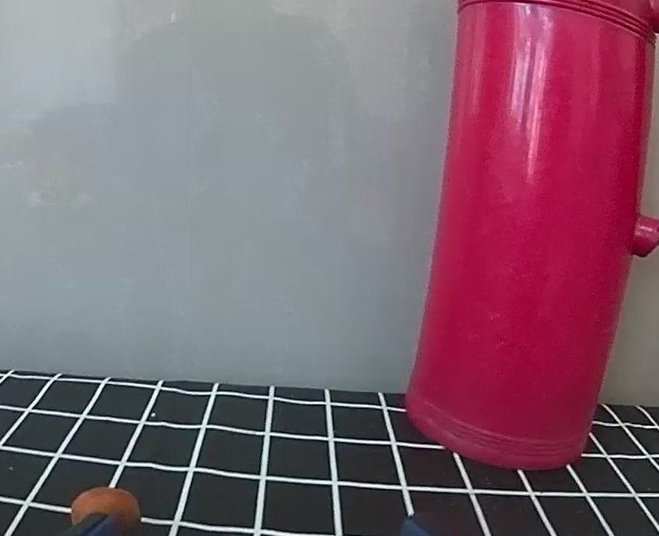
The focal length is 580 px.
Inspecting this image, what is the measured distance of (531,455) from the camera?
32.6 centimetres

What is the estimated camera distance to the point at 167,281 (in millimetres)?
410

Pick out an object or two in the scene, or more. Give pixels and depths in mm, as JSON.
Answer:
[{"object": "tall pink thermos", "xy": [541, 190], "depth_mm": 309}]

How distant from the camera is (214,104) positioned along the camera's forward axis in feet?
1.276

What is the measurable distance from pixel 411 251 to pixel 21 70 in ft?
1.033

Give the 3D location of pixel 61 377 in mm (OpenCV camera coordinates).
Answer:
(-189, 73, 377)

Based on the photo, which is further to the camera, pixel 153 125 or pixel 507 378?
pixel 153 125

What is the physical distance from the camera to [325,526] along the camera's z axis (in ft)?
0.848

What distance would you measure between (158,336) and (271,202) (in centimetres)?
12.9

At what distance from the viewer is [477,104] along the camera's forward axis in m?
0.325

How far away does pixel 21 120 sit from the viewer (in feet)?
1.236

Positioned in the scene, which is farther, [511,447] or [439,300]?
[439,300]

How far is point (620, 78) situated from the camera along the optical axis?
28.9 cm

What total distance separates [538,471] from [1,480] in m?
0.311

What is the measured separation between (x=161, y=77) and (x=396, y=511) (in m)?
0.316

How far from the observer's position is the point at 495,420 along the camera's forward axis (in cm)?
33.0

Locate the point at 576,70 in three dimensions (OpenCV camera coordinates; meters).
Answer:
(0.136, -0.114, 0.289)

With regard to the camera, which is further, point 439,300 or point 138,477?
point 439,300
